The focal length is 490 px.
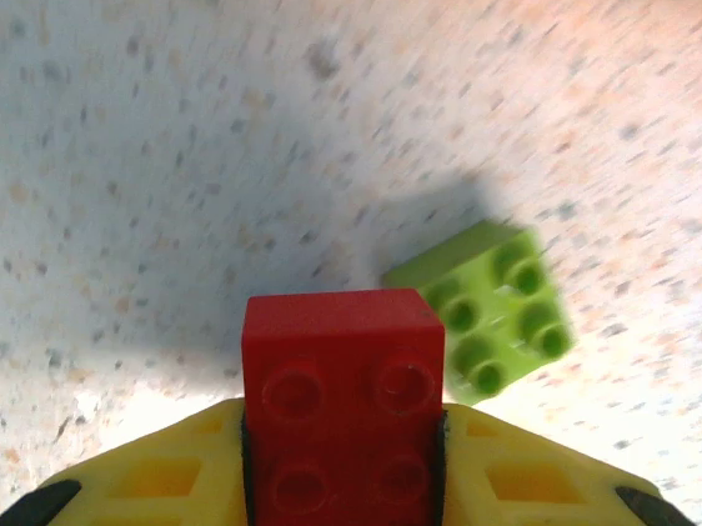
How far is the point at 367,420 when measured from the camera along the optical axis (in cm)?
7.8

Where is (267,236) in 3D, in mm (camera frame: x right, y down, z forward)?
(-19, -6, 112)

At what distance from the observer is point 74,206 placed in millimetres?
102

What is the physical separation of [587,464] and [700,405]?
11.1 centimetres

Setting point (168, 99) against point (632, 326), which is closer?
point (168, 99)

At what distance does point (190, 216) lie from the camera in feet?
0.354

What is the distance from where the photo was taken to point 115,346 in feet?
0.361

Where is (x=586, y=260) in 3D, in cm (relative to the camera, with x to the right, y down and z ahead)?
(6.3, -0.1, 13.1)

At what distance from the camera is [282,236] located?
113 millimetres

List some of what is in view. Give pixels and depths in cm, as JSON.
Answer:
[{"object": "red lego", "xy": [341, 405], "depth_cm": 7.7}, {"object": "small lime green lego", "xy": [495, 310], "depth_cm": 10.6}]

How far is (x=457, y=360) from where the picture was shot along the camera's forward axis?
0.106 m

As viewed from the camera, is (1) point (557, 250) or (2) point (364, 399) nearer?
(2) point (364, 399)

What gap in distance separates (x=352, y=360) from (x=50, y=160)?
0.253 ft

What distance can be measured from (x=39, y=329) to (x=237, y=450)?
64 millimetres

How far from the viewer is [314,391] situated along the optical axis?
0.075 meters

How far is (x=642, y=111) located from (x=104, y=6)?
130mm

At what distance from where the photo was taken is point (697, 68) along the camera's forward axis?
0.127 meters
